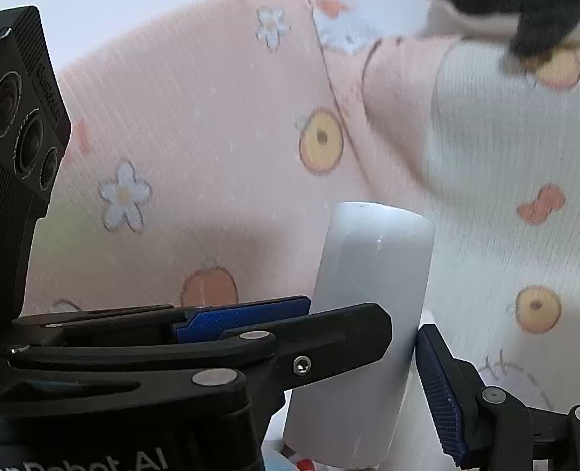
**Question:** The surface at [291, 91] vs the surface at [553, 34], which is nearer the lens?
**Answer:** The surface at [553, 34].

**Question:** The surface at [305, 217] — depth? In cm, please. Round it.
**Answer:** ~38cm.

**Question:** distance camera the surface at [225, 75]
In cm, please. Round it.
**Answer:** ~32cm.

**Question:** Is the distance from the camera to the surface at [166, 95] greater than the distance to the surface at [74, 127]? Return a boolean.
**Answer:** True

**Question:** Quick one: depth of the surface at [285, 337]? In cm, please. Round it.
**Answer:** ~8cm.

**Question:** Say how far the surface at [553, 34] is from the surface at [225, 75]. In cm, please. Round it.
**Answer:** ~32cm.

